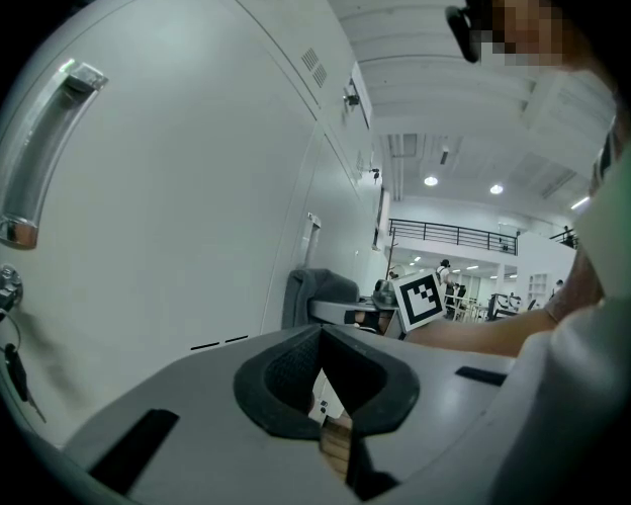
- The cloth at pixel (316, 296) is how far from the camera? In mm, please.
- Approximately 225 millimeters.
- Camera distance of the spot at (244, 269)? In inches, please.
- Approximately 5.7 inches.
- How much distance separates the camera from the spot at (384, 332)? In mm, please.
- Approximately 173 millimeters.
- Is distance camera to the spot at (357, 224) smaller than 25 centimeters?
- No.
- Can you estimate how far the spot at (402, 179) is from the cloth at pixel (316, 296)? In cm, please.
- Approximately 640.3 centimeters.
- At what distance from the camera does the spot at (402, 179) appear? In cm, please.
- Approximately 495.7 centimeters.
